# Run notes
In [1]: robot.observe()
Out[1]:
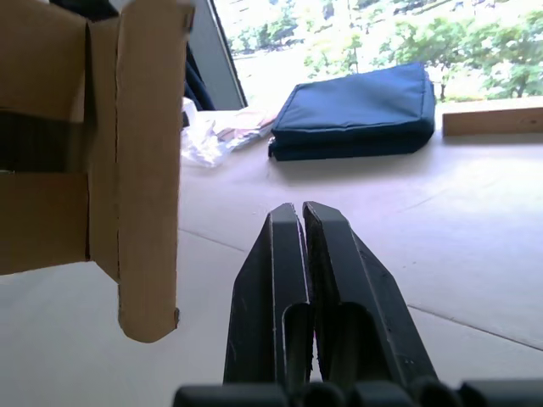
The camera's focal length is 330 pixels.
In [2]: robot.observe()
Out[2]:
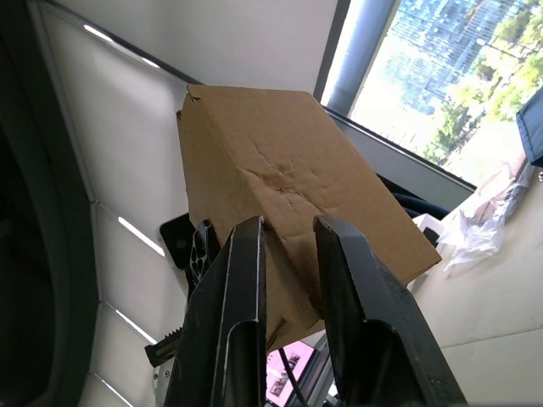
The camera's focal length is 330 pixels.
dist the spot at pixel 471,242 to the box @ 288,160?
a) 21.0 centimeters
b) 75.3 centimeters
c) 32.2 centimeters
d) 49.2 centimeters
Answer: d
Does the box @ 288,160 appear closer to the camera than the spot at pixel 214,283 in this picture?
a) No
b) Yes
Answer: a
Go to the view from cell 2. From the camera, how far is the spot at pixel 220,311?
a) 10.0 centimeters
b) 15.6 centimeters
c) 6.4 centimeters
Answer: c
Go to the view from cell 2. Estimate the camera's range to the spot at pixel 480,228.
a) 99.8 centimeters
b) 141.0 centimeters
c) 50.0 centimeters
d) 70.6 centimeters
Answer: c
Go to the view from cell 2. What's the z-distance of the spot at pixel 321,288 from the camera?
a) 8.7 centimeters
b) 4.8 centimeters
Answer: a
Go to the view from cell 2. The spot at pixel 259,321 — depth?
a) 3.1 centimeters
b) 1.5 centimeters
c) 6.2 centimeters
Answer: c
